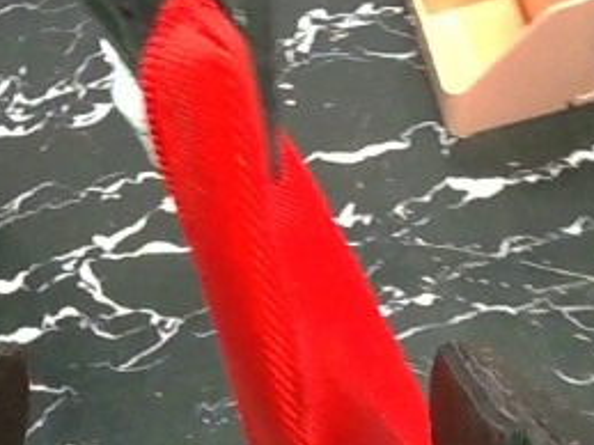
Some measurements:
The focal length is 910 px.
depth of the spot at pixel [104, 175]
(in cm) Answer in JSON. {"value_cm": 52.4}
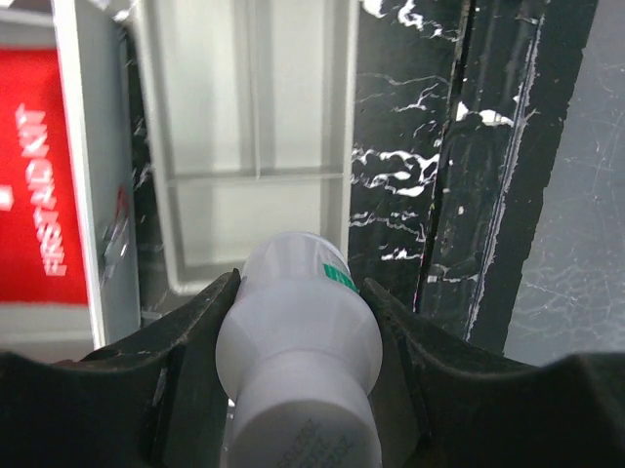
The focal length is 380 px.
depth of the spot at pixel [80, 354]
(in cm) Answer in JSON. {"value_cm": 33.3}
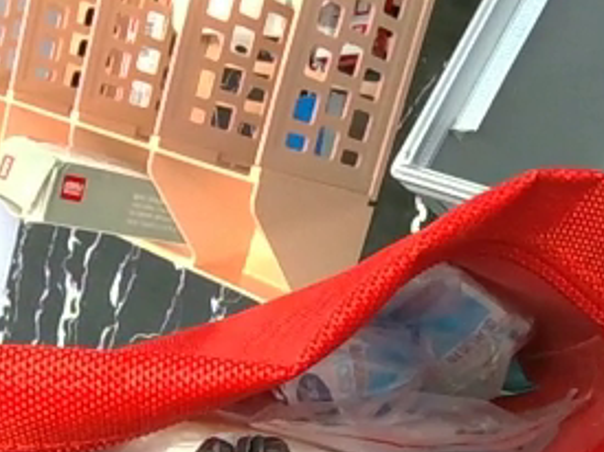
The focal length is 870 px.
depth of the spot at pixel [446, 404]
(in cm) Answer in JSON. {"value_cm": 17.6}
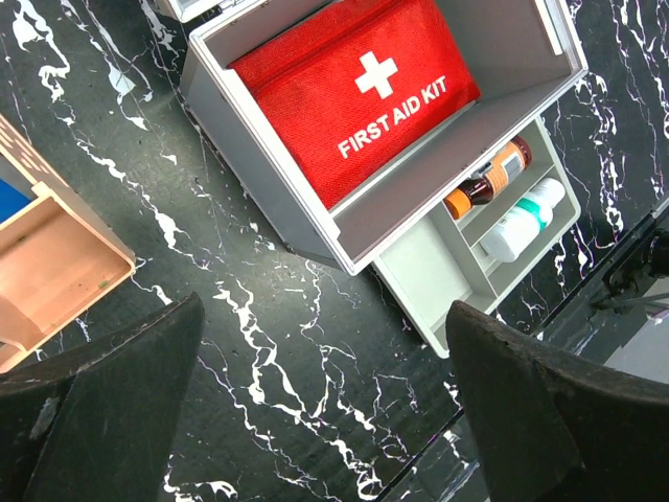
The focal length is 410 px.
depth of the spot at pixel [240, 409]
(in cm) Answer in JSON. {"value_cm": 35.8}
